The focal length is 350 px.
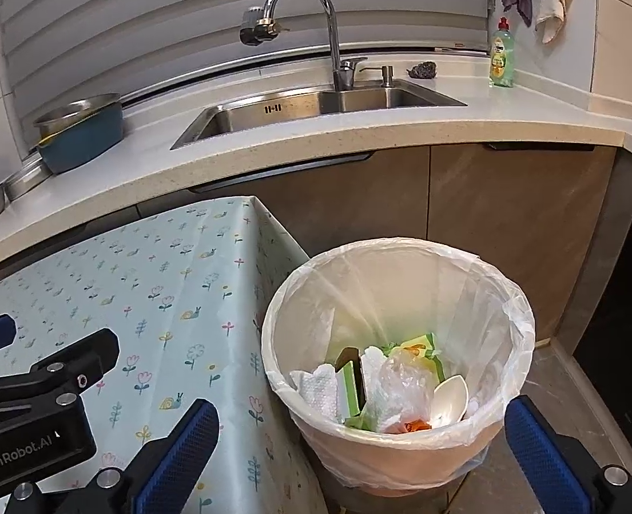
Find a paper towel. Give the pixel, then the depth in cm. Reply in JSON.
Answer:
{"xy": [316, 384], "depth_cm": 35.2}

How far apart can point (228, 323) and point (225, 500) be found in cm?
15.5

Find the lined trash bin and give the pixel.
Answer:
(398, 434)

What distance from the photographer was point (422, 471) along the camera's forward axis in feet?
0.834

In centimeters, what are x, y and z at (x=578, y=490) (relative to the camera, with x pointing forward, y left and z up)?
(4.8, -5.6, -4.9)

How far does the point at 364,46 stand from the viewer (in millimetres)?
978

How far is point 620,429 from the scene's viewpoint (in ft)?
2.083

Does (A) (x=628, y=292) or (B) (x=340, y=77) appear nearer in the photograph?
(A) (x=628, y=292)

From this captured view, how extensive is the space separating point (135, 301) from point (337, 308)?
23.8 cm

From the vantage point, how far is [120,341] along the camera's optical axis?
306mm

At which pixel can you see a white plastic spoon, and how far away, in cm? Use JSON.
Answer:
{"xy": [450, 392], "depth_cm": 38.5}

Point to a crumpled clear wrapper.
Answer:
(398, 383)

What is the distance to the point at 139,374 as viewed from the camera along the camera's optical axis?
0.267 metres

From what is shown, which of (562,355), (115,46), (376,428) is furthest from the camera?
(562,355)

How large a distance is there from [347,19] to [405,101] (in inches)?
14.28

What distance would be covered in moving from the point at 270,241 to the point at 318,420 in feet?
1.071

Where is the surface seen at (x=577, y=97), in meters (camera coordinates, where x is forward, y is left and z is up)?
(0.665, -0.645, 0.447)

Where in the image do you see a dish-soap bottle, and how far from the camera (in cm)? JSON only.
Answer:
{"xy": [500, 60], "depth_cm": 81.2}

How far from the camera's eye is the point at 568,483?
0.170ft

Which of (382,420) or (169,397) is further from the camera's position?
(382,420)

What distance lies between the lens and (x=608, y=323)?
0.712 meters

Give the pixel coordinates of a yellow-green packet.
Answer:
[420,346]

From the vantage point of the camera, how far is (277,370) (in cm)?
27.7
